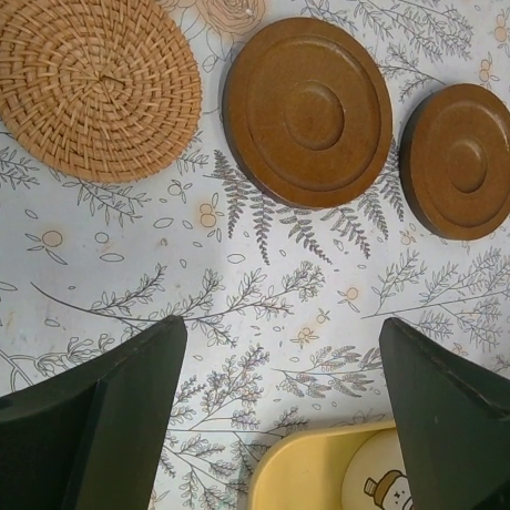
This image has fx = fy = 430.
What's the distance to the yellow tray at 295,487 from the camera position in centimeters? 27.4 centimetres from the camera.
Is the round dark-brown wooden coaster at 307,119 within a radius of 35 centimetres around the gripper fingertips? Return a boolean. true
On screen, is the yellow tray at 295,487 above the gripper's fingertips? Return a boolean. False.
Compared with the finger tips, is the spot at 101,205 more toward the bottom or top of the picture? The spot at 101,205 is nearer the top of the picture than the finger tips.
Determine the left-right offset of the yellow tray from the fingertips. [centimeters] It's 0.6 centimetres right.
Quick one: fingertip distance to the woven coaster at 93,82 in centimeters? That's about 15.3 centimetres.
